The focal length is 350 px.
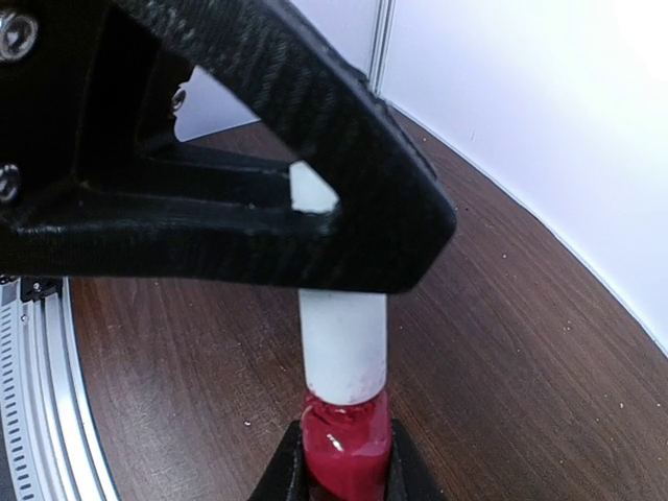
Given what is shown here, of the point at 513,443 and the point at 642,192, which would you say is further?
the point at 642,192

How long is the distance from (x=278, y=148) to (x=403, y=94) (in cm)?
35.1

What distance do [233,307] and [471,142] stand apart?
0.55 metres

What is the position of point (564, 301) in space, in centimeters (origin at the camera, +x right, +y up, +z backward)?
(32.8, -7.7, -44.2)

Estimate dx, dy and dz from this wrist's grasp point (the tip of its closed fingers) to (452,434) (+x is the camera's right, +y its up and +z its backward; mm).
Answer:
(114, -136, -223)

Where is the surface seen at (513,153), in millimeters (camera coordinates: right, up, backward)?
(321, 173, -585)

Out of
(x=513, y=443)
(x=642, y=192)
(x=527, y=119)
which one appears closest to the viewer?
(x=513, y=443)

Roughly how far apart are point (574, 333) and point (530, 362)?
0.323 ft

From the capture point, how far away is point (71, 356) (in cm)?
31.5

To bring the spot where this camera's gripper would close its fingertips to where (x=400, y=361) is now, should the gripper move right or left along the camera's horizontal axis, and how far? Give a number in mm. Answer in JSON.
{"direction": "right", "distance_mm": 65}

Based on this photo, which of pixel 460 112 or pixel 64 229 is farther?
pixel 460 112

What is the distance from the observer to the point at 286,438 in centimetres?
7.3

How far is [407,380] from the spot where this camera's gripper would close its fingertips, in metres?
0.28

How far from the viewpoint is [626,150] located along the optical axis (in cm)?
39.6

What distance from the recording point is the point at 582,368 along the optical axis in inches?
14.58

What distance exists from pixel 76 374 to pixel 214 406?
0.559ft

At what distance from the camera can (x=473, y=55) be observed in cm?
57.0

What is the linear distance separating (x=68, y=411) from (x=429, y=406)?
38.8cm

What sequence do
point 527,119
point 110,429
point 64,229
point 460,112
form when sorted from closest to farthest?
point 64,229, point 110,429, point 527,119, point 460,112

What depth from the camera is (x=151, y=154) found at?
69 mm

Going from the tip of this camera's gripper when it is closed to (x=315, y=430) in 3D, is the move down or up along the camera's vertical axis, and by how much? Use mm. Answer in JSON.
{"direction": "up", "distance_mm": 18}

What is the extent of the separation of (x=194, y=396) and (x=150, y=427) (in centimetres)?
5.8

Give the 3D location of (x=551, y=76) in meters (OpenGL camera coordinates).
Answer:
(0.347, 0.279, -0.460)

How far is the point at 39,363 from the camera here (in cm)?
29.9

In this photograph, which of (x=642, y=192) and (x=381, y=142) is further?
(x=642, y=192)

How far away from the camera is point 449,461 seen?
29.5 centimetres

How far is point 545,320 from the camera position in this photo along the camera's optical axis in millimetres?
417
